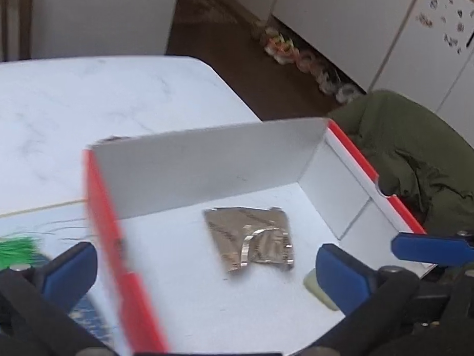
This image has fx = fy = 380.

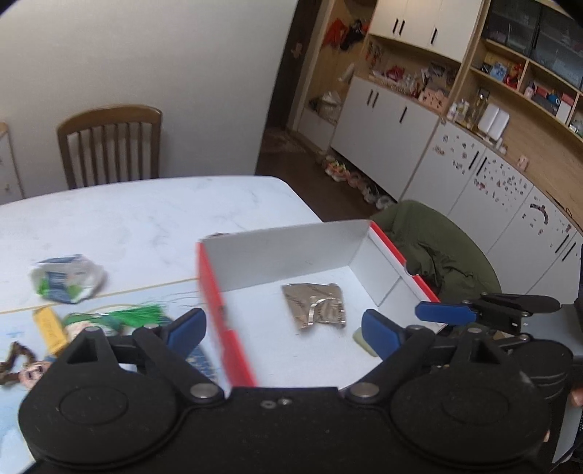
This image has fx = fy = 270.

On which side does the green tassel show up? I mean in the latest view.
left
